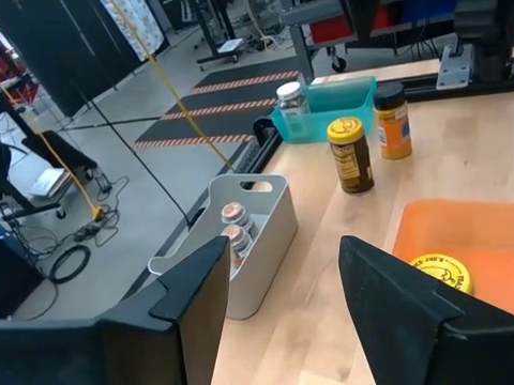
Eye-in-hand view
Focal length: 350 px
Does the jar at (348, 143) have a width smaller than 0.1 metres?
Yep.
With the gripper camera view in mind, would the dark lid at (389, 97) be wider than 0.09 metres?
Nope.
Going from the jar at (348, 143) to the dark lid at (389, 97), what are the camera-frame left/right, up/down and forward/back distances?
Right: 0.065 metres / up: 0.070 metres / forward: 0.023 metres.
